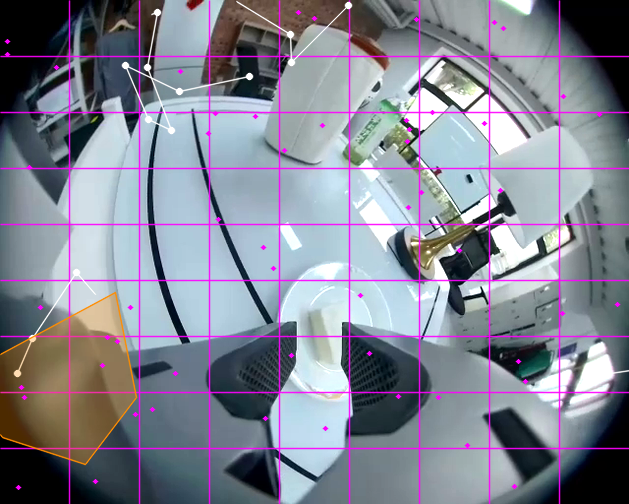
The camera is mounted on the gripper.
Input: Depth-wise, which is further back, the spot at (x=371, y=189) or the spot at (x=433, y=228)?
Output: spot at (x=433, y=228)
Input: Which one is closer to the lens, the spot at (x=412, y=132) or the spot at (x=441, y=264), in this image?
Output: spot at (x=441, y=264)
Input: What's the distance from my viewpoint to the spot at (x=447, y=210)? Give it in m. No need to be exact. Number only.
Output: 2.0
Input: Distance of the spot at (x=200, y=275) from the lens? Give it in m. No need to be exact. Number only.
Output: 0.1
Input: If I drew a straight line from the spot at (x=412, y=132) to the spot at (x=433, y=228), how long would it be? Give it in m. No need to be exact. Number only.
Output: 1.7
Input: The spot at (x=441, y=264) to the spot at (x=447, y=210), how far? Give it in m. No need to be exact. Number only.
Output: 1.3
